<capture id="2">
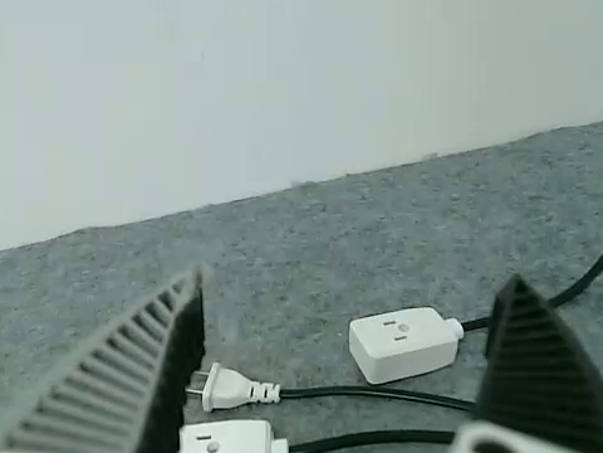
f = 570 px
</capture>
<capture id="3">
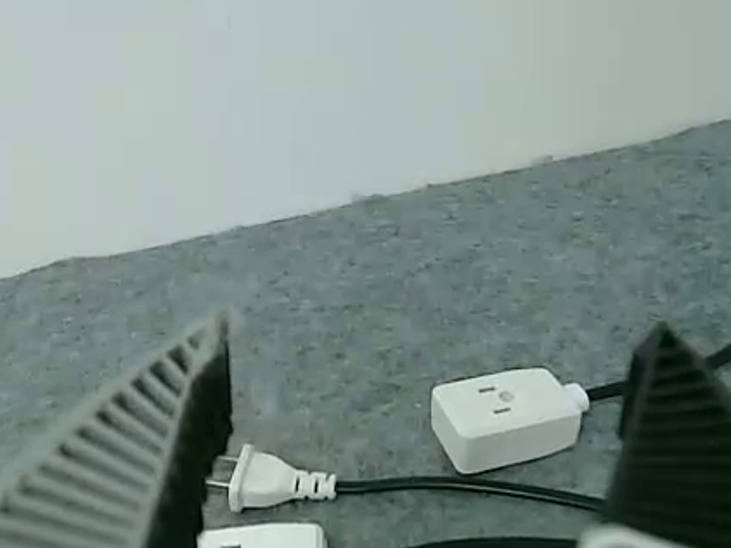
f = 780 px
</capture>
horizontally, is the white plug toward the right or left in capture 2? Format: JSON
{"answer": "right"}
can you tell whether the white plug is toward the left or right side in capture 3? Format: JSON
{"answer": "right"}
